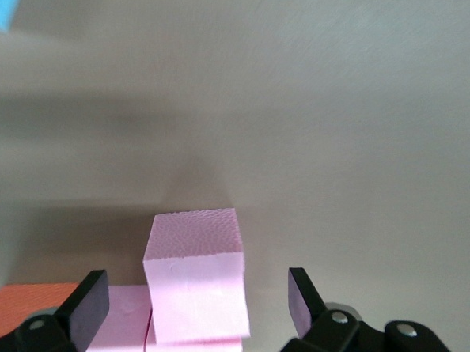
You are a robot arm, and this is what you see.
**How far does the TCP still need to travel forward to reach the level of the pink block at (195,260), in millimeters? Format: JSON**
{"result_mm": 7}

